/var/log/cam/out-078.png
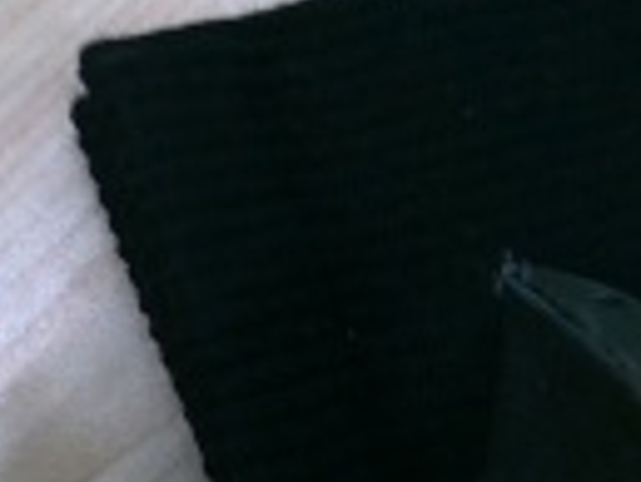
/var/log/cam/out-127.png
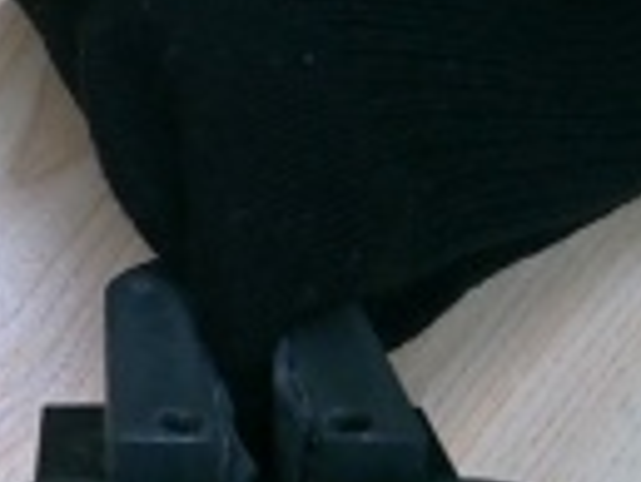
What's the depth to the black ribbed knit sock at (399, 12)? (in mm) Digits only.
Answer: 115
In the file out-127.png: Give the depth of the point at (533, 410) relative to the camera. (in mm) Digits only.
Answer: 169
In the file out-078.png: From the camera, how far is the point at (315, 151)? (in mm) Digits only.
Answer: 142
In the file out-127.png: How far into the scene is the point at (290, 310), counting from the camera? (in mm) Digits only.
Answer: 93
